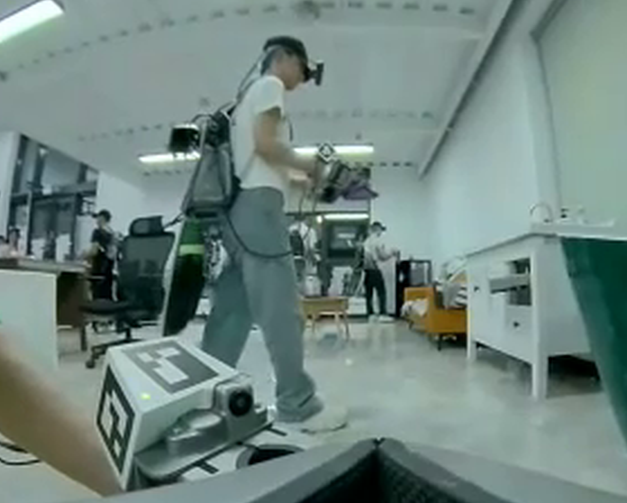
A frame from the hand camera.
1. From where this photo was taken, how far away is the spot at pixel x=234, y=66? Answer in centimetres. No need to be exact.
344
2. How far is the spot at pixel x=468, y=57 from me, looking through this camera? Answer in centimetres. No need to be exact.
295
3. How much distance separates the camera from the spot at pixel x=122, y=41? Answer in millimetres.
2857
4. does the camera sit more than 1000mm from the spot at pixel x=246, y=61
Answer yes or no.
Yes
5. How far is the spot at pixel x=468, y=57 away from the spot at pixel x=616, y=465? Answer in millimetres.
3578
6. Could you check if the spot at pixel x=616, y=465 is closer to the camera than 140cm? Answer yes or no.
Yes
